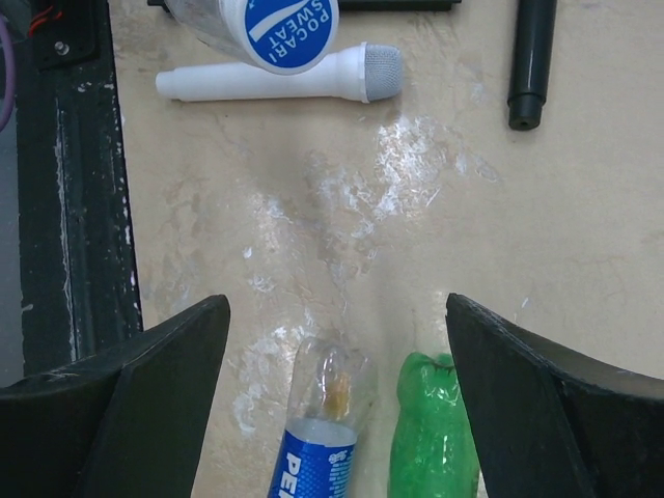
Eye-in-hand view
Where should a highlight box go to cover the black microphone seen at 535,16, right or left?
a. right b. left
a

In the camera's view, which direction should the gripper travel to reach the black microphone seen at 535,16, left or right?
a. right b. left
a

In pixel coordinates where y counts downward from the top row, which of the bottle seen at 335,381 or the white microphone seen at 365,73 has the smaller y value?
a. the white microphone b. the bottle
a

